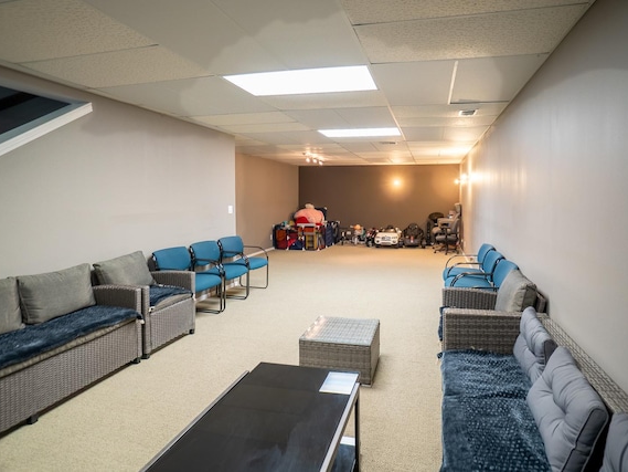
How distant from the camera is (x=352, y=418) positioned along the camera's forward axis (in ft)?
9.11

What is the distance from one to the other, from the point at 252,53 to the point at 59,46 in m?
1.24

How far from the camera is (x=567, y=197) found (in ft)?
8.72

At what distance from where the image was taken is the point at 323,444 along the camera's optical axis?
1.84 m

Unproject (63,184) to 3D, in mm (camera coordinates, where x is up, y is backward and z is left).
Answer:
(457, -3794, 2205)

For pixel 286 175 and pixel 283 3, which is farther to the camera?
pixel 286 175

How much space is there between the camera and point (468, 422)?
6.55ft

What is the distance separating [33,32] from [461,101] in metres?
3.65

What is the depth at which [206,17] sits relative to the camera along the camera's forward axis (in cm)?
238

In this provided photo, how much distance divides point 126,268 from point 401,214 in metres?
9.93

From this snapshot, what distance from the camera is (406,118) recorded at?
17.3ft

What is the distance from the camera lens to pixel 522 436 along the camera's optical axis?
6.19 feet

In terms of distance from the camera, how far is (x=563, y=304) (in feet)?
9.03

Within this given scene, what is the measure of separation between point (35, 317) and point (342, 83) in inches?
120

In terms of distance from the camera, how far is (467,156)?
9.90 m

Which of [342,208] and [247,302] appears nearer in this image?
[247,302]

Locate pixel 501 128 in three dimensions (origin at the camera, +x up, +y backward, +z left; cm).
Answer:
(125, -515, -220)

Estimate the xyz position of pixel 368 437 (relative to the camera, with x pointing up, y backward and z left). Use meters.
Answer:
(-1.19, -2.60, -0.32)

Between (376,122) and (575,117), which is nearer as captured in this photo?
(575,117)

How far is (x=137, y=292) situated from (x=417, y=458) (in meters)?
2.59

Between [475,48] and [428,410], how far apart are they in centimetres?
239

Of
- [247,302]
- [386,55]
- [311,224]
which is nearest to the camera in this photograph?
[386,55]

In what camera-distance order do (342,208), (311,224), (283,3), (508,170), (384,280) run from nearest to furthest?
(283,3) → (508,170) → (384,280) → (311,224) → (342,208)
